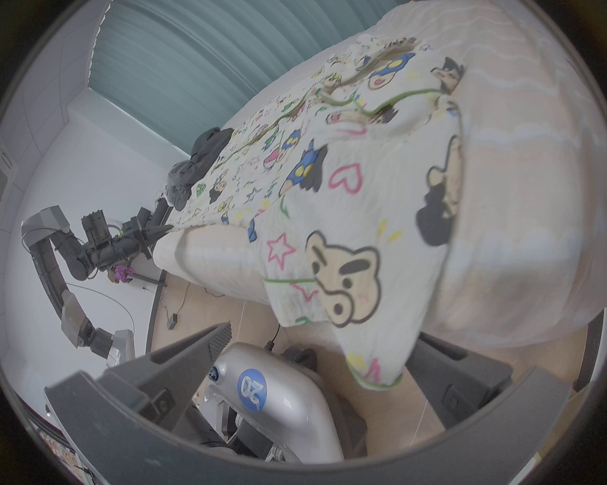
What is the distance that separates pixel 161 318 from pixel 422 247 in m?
2.627

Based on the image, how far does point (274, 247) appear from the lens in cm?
12.5

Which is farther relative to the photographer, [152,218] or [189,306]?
[152,218]

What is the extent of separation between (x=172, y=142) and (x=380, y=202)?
3.088 m

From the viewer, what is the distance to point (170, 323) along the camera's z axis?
1.232 meters

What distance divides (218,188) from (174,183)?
54.6 cm

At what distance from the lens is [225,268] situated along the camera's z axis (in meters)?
0.194

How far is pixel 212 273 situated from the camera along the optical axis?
23.0cm

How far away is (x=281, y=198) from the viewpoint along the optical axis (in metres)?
0.132

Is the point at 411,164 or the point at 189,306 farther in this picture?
the point at 189,306

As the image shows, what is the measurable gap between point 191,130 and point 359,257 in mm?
2672

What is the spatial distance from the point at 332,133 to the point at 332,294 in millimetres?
105

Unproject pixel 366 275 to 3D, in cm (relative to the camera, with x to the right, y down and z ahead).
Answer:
(2.7, 1.4, 6.6)

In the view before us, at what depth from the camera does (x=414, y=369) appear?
56 mm

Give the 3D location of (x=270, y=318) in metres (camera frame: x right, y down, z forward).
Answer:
(-0.137, 0.323, 0.657)

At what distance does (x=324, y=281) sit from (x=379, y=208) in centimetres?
4.3

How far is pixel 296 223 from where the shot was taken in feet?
0.364

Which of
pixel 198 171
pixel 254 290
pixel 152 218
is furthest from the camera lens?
pixel 152 218

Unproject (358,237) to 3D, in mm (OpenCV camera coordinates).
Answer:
(26, -2, 72)

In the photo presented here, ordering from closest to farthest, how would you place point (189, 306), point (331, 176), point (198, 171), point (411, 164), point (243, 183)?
point (411, 164), point (331, 176), point (243, 183), point (198, 171), point (189, 306)

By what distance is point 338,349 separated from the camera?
459mm

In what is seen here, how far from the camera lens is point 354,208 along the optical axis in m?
0.078

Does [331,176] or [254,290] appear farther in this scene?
[254,290]
